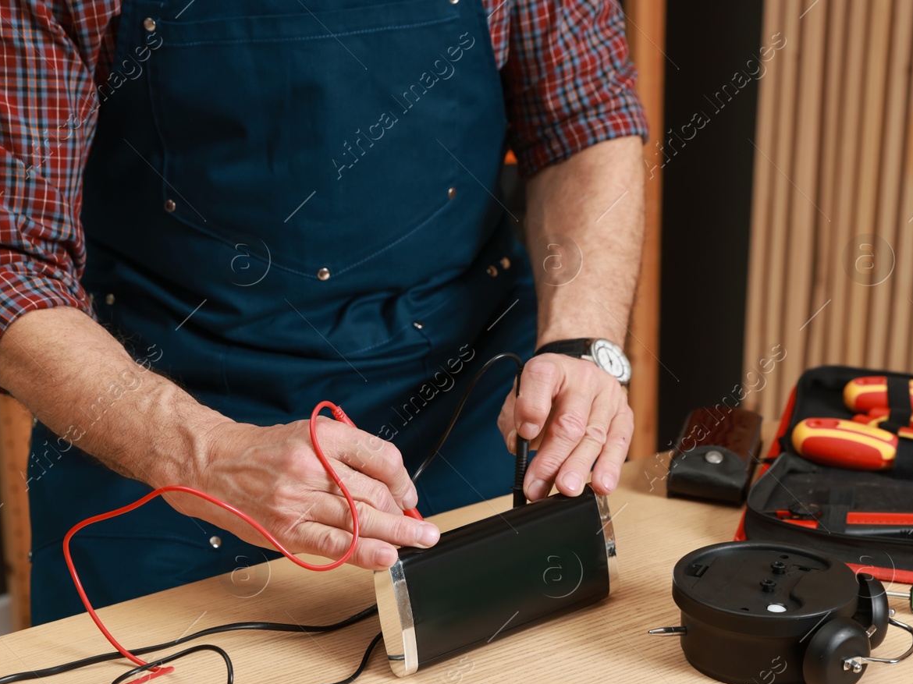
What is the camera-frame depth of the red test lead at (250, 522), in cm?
85.6
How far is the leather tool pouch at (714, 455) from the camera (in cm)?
110.8
